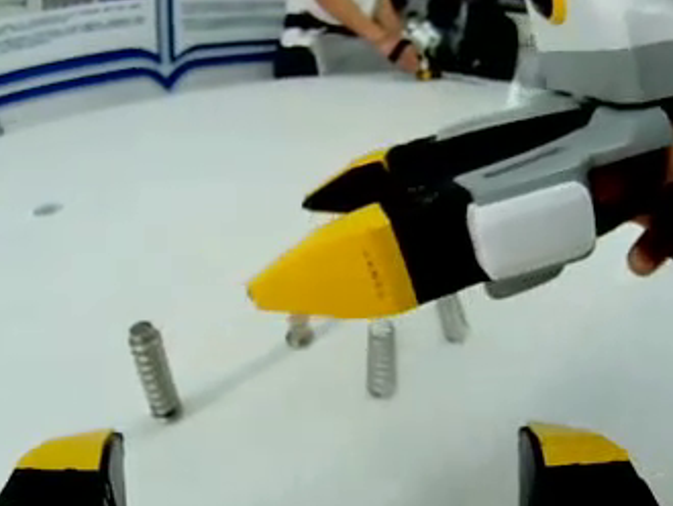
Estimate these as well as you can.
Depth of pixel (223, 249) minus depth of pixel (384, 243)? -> Roughly 243 millimeters farther from the camera.
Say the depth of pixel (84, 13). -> Maybe 1588 millimeters.
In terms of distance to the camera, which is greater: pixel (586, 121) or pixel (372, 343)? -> Pixel (372, 343) lies farther out.
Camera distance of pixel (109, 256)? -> Somewhere near 333 millimeters.
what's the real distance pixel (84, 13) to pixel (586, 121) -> Close to 2238 millimeters.
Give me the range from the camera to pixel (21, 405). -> 187 millimeters from the camera.
